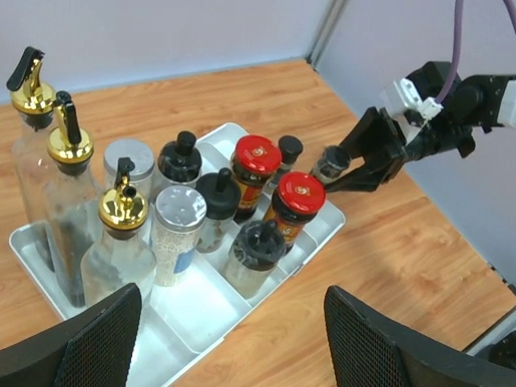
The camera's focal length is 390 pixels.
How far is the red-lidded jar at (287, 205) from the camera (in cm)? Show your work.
Physical size ~ 6.0 cm
Edges: (273, 195), (310, 220)
Size in the image = sqrt((310 - 273)**2 + (220 - 195)**2) = 45 px
Distance = focal length * physical size / size in the image = 390 * 6.0 / 45 = 52.0 cm
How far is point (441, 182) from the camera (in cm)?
83.9
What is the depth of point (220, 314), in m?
0.54
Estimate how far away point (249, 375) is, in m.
0.51
